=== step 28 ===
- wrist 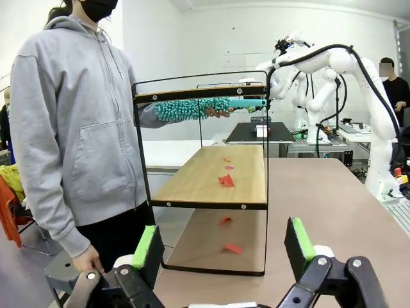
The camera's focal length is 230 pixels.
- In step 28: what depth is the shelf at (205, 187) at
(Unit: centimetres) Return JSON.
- {"result_cm": 43.4}
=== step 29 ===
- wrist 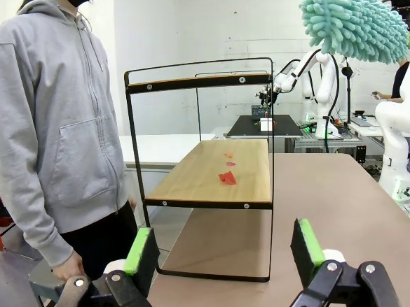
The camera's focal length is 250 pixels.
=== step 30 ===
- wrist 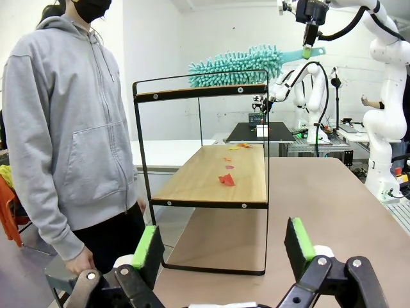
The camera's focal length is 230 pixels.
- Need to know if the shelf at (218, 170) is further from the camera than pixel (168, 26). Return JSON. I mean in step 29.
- {"result": false}
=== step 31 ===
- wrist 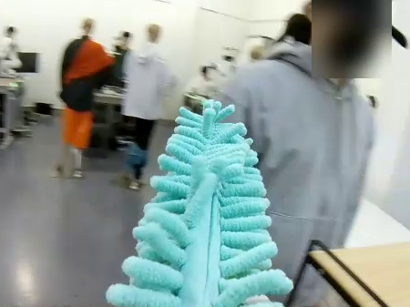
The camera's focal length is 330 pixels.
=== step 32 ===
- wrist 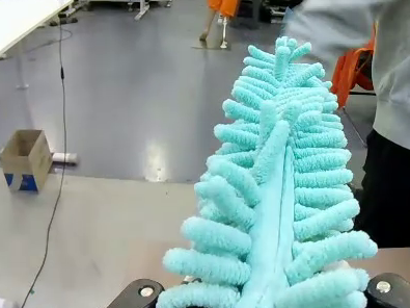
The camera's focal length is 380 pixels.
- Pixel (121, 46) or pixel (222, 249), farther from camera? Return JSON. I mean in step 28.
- {"result": "pixel (121, 46)"}
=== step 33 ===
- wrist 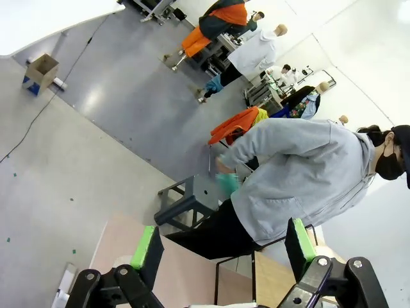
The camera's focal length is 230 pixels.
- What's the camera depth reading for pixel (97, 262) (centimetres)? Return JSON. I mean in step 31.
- {"result_cm": 220.5}
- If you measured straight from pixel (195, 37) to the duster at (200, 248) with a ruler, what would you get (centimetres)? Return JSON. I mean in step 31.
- {"result_cm": 707.2}
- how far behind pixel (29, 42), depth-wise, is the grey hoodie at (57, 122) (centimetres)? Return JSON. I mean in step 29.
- {"result_cm": 9.0}
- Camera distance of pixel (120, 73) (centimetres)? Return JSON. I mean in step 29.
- {"result_cm": 192.8}
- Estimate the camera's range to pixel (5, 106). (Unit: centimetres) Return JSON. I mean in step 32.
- {"result_cm": 253.5}
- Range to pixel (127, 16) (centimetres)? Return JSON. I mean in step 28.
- {"result_cm": 177.2}
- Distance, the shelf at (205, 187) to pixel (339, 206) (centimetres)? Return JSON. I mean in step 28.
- {"result_cm": 44.9}
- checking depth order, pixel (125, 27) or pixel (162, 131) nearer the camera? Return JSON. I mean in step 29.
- {"result": "pixel (125, 27)"}
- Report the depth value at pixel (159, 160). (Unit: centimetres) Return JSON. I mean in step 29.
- {"result_cm": 116.8}
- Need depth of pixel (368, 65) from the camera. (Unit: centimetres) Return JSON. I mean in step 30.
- {"result_cm": 291.8}
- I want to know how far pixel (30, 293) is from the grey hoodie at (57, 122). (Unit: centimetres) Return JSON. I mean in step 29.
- {"result_cm": 149.3}
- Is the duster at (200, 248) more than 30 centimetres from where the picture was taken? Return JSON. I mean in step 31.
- {"result": false}
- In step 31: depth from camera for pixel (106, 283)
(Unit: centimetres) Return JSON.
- {"result_cm": 200.9}
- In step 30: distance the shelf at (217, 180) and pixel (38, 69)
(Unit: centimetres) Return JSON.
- {"result_cm": 47.2}
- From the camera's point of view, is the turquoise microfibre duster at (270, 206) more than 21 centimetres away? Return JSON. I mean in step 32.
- {"result": false}
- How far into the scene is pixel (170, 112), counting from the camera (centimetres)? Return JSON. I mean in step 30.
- {"result_cm": 293.0}
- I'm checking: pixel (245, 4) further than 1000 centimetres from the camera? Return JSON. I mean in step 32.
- {"result": false}
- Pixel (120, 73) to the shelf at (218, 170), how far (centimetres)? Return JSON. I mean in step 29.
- {"result_cm": 174.2}
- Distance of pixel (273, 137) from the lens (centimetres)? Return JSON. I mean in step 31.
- {"result_cm": 65.7}
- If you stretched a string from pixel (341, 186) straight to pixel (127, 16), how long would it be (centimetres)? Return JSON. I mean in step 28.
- {"result_cm": 211.2}
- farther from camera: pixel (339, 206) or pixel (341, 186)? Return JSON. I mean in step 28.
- {"result": "pixel (341, 186)"}
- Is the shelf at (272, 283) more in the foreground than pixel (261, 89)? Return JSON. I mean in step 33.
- {"result": true}
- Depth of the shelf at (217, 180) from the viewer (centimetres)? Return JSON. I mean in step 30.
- {"result_cm": 45.5}
